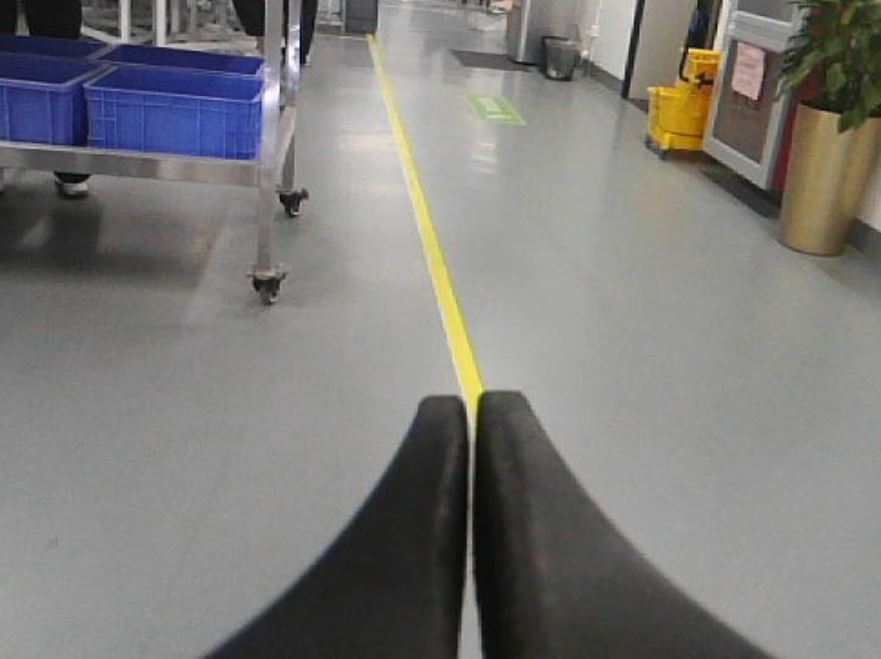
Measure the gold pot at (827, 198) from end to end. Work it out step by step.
Actual span ≈ 46.8 cm
Opposite edges: (818, 255), (839, 129)
Span in the image = √((839 − 818)² + (255 − 129)²) = 128 px
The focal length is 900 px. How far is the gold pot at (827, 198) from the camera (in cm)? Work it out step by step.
Distance from the camera = focal length × actual span / span in the image = 900 × 46.8 / 128 = 329.1 cm
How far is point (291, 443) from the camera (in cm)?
178.9
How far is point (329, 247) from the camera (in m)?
2.810
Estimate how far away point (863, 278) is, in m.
3.148
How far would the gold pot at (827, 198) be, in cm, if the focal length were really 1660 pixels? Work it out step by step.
Distance from the camera = focal length × actual span / span in the image = 1660 × 46.8 / 128 = 606.9 cm
